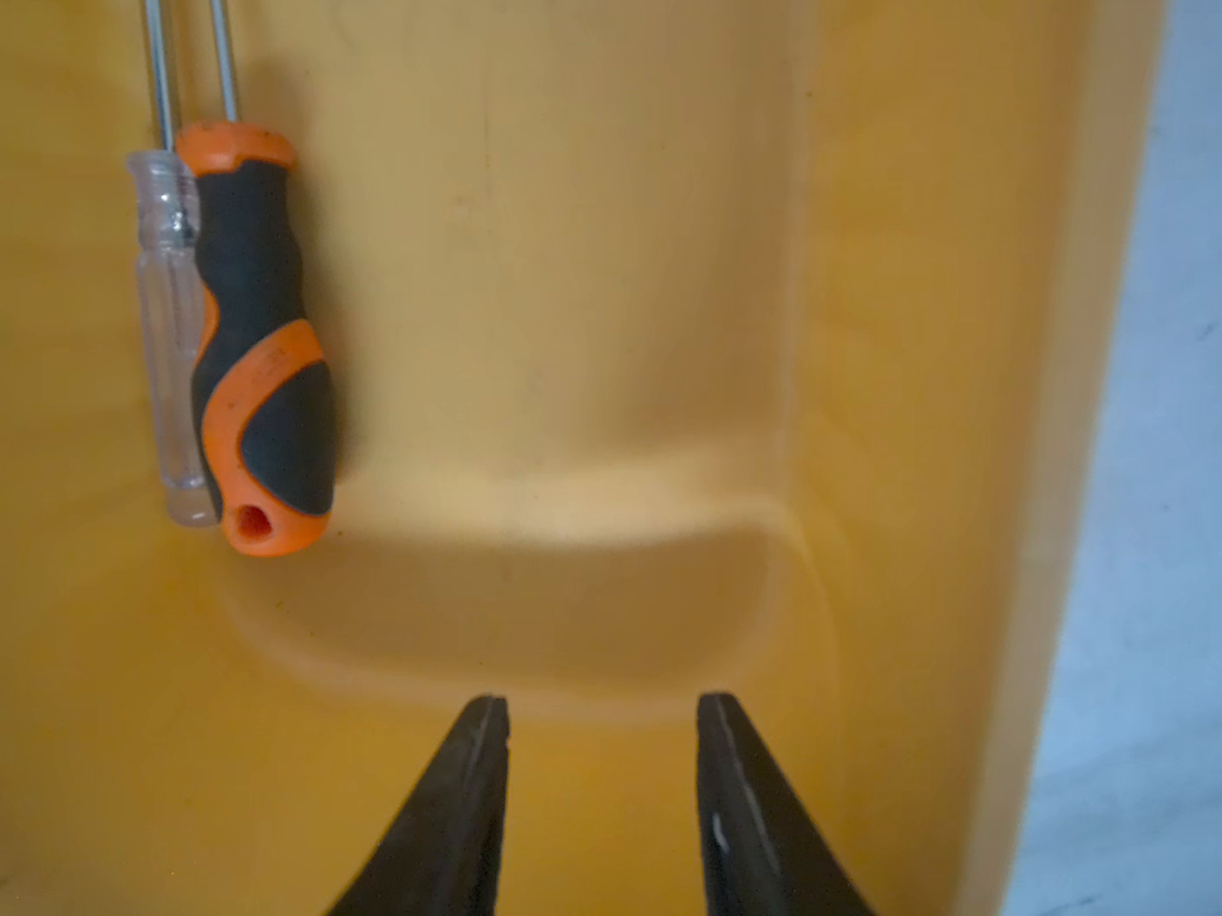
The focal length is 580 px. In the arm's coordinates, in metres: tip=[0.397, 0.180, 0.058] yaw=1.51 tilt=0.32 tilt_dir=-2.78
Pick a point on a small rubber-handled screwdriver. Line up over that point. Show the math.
Small rubber-handled screwdriver: at (263, 404)
Where the gripper would land: (630, 605)
Offset right in the image ≈ -0.070 m
Offset up in the image ≈ 0.045 m
Image right, in the arm's axes = (cos(yaw), sin(yaw)) = (cos(1.51), sin(1.51)) = (0.061, 0.998)
Image up, in the arm's axes = (-sin(yaw), cos(yaw)) = (-0.998, 0.061)
Move = offset right * image right + offset up * image up = -0.070 * (0.061, 0.998) + 0.045 * (-0.998, 0.061) = (-0.049, -0.067) m
Goal = tip + move = (0.397, 0.180) + (-0.049, -0.067) = (0.348, 0.113) m
Distance to move = sqrt((-0.049)^2 + (-0.067)^2) = 0.083 m
Lined up before the move (within 0.02 m)? 0.083 >= 0.02, so no
